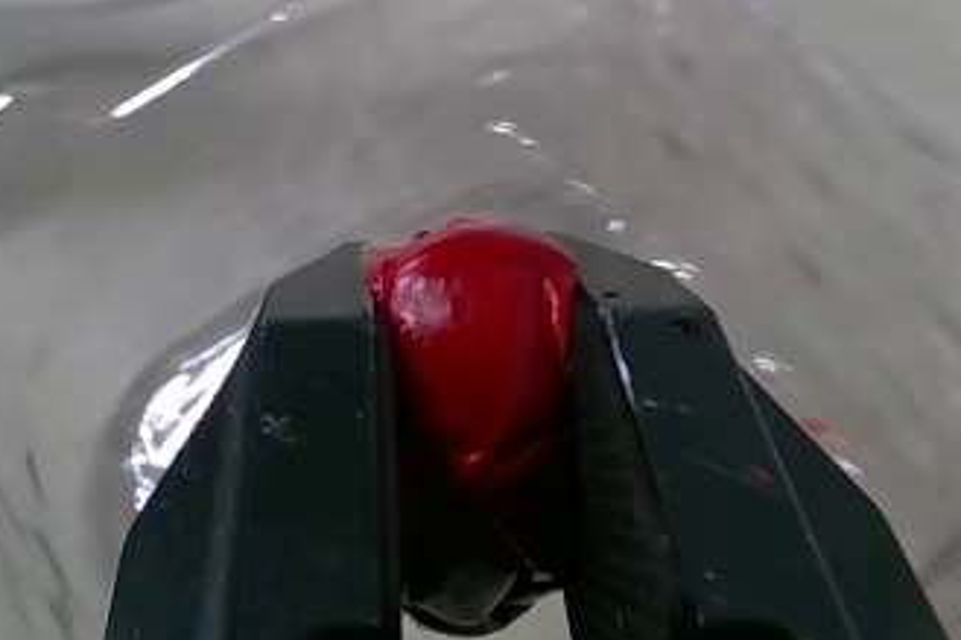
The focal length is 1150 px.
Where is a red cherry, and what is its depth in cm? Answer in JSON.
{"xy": [474, 299], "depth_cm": 7.7}
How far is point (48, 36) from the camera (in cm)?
32.0
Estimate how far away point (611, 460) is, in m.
0.071
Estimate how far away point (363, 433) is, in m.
0.066
